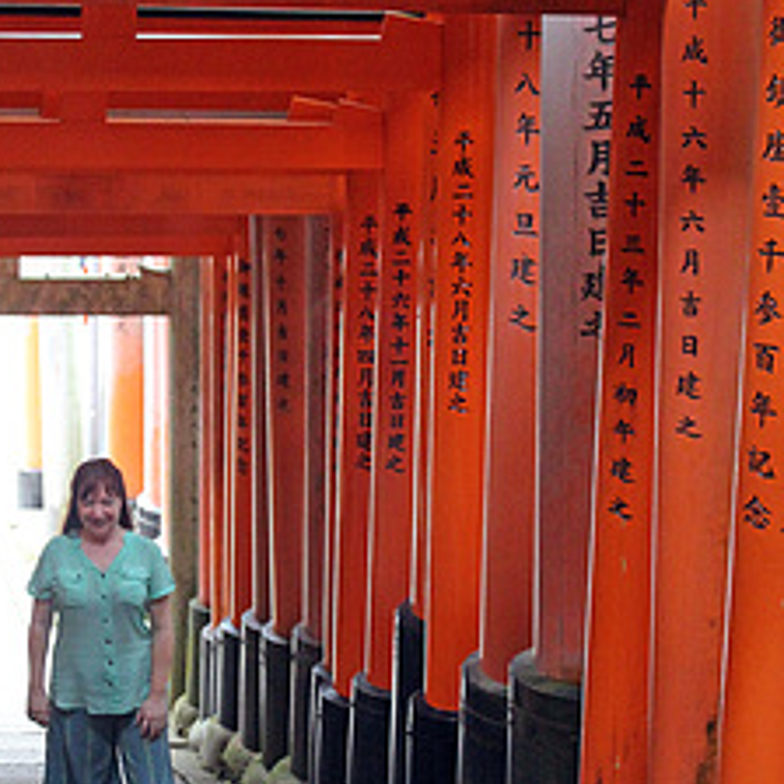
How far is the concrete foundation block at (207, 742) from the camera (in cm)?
1118.0
